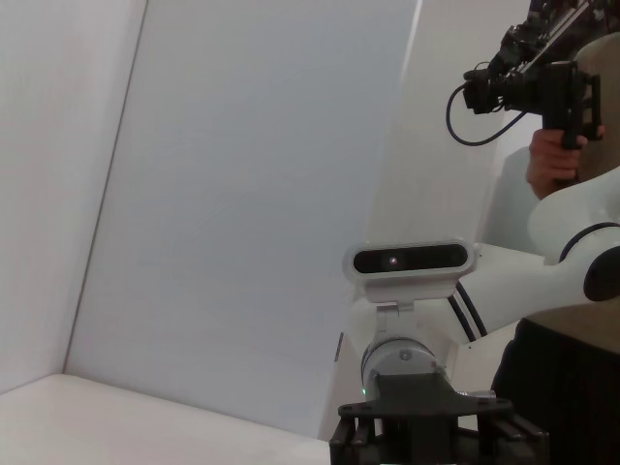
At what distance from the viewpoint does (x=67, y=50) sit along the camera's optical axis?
28.04 inches

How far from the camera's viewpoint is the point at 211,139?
85.3 cm

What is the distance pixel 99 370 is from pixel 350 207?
434mm

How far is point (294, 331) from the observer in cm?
84.0

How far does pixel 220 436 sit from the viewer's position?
2.557ft

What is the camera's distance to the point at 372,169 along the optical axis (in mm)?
838

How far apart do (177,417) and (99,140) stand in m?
0.40

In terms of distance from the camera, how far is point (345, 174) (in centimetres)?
83.8

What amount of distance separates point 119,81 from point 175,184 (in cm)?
16.3

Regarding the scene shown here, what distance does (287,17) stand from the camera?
850 mm

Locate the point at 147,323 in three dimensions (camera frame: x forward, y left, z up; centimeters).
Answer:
(85.7, 22.6, -12.7)

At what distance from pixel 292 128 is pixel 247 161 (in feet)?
0.26

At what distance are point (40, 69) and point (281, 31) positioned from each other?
337 millimetres

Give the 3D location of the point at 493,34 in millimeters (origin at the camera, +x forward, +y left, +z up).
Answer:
(1705, -544, 576)

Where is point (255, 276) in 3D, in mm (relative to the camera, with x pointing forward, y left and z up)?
(845, 69, -60)

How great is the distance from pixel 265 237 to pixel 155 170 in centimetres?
18.8

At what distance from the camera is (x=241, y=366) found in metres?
0.85

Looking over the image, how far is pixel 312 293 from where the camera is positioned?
2.752 ft
